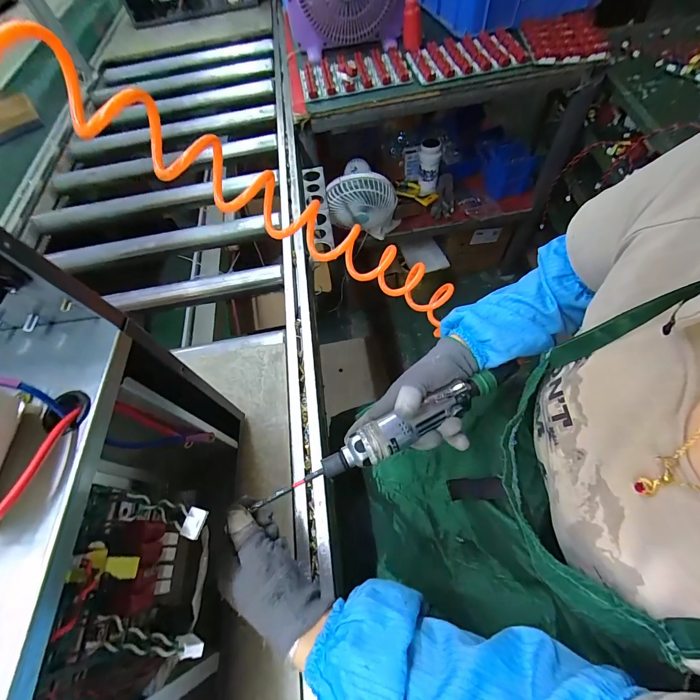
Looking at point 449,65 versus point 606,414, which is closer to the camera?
point 606,414

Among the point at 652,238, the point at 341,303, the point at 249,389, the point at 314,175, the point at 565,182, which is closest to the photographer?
the point at 652,238

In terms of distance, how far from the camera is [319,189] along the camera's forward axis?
74.0 centimetres

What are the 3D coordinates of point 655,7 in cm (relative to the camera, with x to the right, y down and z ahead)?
(91.7, -102.7, 100.6)

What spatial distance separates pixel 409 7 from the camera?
780mm

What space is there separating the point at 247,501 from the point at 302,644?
5.19 inches

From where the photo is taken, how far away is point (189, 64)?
108.4 cm

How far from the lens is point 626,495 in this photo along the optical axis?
0.204 meters

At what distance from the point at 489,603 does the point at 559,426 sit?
0.234 meters

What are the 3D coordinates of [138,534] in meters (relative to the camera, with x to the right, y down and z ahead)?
(-0.172, 0.150, 0.273)

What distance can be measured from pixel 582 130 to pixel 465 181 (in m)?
0.341

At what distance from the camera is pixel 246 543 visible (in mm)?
315

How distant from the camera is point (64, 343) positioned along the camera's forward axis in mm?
267

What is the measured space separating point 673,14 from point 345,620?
1824 mm

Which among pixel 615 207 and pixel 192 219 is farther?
pixel 192 219

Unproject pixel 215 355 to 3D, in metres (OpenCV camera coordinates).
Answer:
(-0.215, 0.009, 0.534)

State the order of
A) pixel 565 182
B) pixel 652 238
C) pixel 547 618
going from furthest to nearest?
pixel 565 182 > pixel 547 618 > pixel 652 238

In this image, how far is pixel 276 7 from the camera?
119.6 cm

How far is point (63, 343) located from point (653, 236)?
43.1 centimetres

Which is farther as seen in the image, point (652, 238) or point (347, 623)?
point (347, 623)

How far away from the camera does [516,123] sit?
1174 mm

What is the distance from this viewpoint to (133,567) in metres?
0.243

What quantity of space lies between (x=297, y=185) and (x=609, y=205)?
1.864ft
